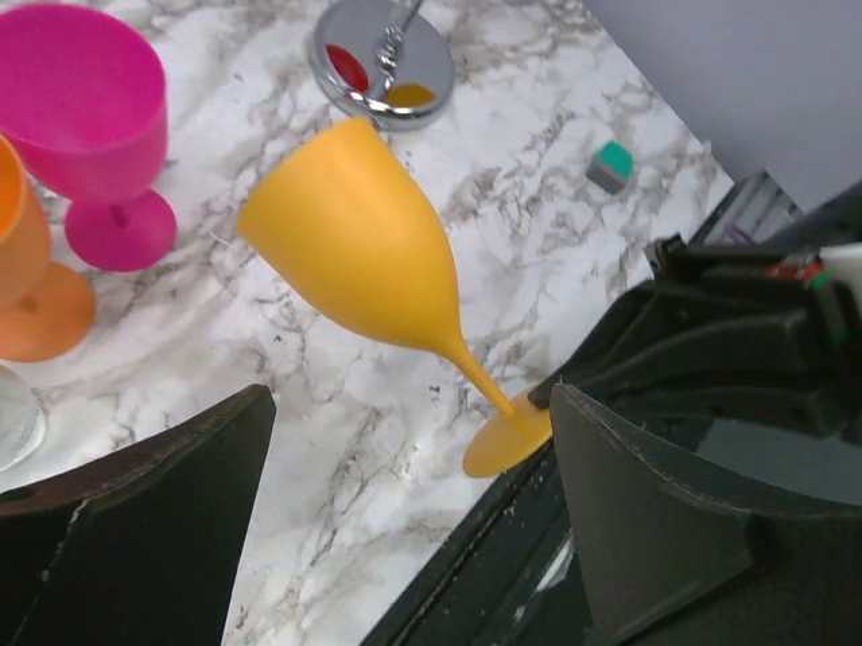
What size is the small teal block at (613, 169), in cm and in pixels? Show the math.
Physical size: about 5.0 cm
Endpoints: (596, 152), (627, 183)
Apparent size = sqrt((627 - 596)^2 + (183 - 152)^2) = 44 px
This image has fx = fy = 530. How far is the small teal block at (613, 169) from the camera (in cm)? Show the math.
Distance from the camera = focal length * physical size / apparent size = 530 * 5.0 / 44 = 60.2 cm
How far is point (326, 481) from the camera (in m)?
0.405
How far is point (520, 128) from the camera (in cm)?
58.1
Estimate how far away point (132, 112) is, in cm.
31.0
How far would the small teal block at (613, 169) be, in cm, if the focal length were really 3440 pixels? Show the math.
Distance from the camera = focal length * physical size / apparent size = 3440 * 5.0 / 44 = 390.9 cm
